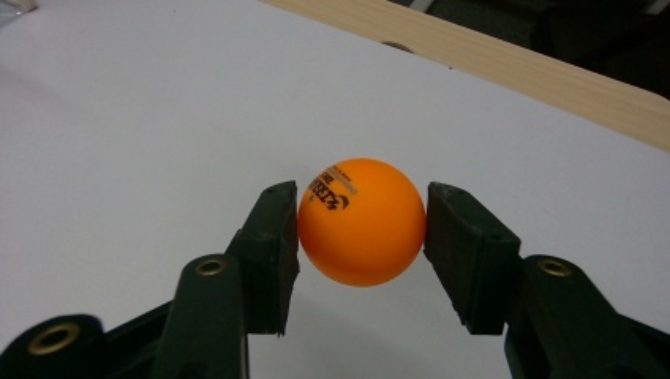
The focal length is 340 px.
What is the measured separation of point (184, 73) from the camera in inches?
10.17

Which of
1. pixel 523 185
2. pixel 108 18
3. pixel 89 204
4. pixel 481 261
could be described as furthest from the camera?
pixel 108 18

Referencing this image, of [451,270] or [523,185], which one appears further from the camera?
[523,185]

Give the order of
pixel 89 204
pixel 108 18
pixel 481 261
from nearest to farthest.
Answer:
pixel 481 261 < pixel 89 204 < pixel 108 18

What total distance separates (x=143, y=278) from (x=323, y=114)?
151 mm

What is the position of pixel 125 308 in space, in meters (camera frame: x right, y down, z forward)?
(-0.106, 0.061, 0.173)

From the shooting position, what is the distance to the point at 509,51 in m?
0.317

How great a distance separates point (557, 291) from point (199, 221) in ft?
0.596

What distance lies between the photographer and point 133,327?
0.211ft

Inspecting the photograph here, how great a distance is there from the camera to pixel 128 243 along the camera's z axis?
190mm

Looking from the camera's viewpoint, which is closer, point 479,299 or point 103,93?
point 479,299

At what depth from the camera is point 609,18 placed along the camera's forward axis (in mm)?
678

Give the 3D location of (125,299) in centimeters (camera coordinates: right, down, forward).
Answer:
(-10.8, 5.7, 17.6)

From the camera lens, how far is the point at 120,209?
20.0 centimetres

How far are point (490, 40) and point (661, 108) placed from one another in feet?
0.495

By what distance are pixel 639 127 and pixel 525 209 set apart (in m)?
0.156

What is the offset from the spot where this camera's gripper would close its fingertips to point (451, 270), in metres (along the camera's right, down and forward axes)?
(0.020, 0.013, -0.029)

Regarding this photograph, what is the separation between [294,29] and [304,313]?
0.231 metres

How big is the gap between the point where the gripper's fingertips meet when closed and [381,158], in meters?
0.121

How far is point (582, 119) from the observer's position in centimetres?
25.3

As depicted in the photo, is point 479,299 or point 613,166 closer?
point 479,299

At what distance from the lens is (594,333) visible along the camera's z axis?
52 mm

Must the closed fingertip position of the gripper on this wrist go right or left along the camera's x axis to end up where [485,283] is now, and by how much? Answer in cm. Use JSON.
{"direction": "right", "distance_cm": 2.3}

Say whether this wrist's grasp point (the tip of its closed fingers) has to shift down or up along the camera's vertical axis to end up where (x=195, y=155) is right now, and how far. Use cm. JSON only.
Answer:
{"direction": "up", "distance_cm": 2.8}

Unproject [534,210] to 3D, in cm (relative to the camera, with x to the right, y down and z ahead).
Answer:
(12.6, 1.4, 21.5)

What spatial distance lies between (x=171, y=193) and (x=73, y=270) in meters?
0.063

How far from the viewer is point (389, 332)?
0.574 ft
